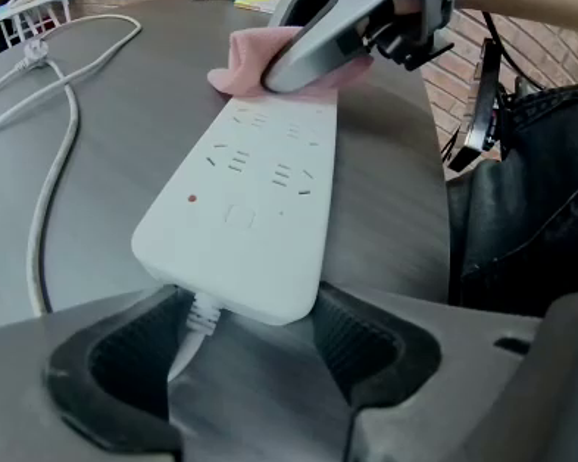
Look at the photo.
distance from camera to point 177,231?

Around 91 mm.

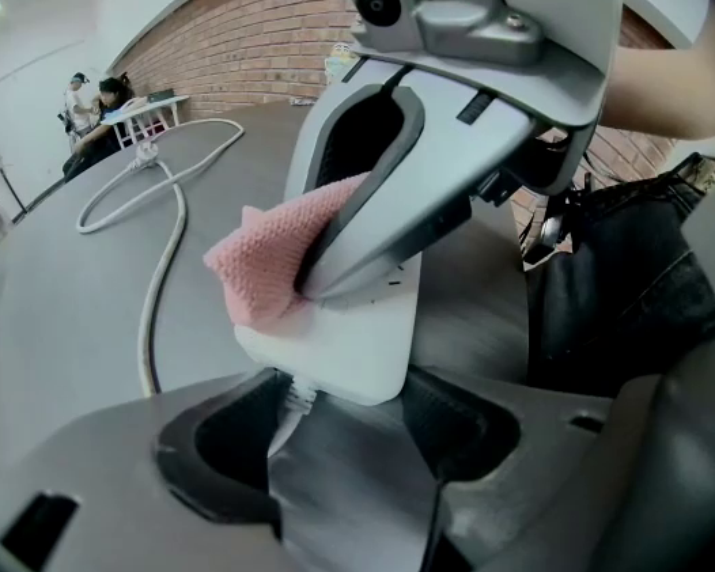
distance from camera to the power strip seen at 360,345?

Around 95 mm.

